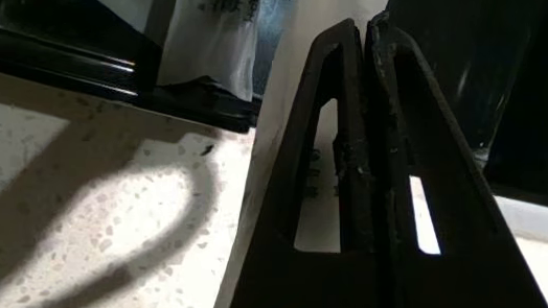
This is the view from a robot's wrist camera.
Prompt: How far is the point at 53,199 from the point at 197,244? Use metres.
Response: That's roughly 0.055m.

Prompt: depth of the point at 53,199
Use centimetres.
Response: Maybe 24.3cm.

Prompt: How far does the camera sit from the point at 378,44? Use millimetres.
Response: The point at 378,44 sits about 122mm away.

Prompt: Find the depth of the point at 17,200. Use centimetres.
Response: That's 23.9cm.

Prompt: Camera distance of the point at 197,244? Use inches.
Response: Roughly 10.4in.

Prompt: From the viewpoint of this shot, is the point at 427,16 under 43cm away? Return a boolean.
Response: true

